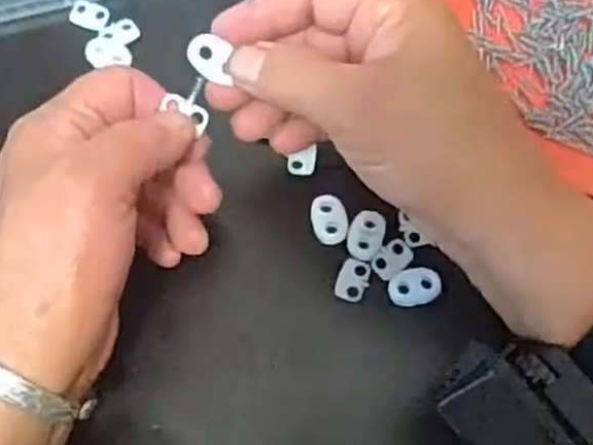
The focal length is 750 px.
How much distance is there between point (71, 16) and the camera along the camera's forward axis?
371 millimetres

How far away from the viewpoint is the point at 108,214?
0.240 meters

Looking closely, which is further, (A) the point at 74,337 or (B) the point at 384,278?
(B) the point at 384,278

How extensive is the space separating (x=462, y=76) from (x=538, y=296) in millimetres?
77

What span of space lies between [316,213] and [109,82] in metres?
0.105

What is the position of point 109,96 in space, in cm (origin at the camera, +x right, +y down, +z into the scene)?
(-6.8, -4.6, 27.5)

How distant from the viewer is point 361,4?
263 mm

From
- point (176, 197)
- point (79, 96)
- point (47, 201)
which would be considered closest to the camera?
point (47, 201)

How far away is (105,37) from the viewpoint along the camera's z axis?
1.200ft

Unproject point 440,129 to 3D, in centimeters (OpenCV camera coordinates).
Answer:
(4.8, -3.1, 24.5)

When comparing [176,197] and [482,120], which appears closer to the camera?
[482,120]

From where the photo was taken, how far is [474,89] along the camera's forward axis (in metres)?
0.245

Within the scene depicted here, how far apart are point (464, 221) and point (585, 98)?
0.462 ft

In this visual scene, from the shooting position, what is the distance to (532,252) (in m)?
0.243

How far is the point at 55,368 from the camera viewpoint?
0.244m

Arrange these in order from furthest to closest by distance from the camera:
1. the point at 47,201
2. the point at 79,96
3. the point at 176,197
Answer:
the point at 176,197 > the point at 79,96 > the point at 47,201

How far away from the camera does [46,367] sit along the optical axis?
24.3cm

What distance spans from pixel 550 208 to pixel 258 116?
0.396ft

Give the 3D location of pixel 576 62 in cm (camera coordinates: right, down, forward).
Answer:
(13.5, -7.7, 35.5)

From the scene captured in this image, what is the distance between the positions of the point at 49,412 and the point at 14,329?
29mm

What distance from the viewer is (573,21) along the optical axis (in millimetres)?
364

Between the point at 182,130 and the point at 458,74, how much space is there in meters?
0.101
